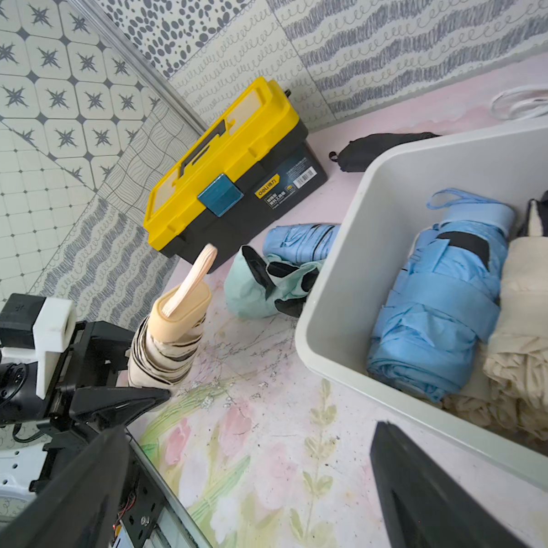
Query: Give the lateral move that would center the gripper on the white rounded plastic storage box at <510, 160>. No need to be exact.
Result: Right by 8 inches.
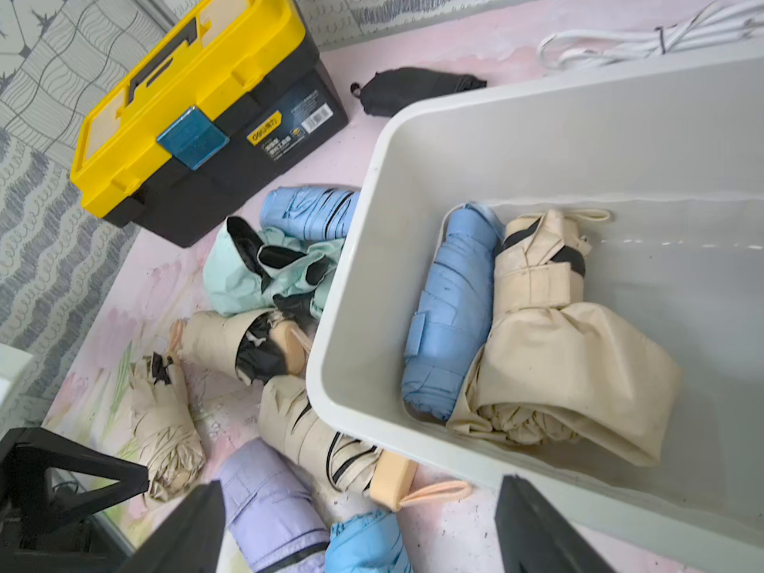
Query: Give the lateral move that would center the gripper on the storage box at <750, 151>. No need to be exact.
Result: Right by 9 inches.
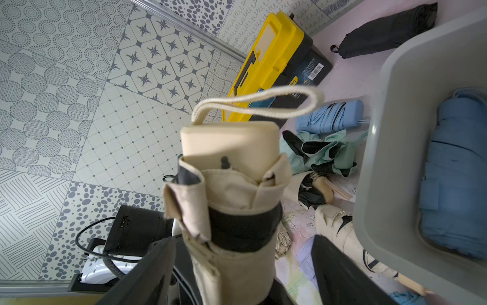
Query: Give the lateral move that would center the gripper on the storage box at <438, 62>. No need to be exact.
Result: Right by 9 inches.
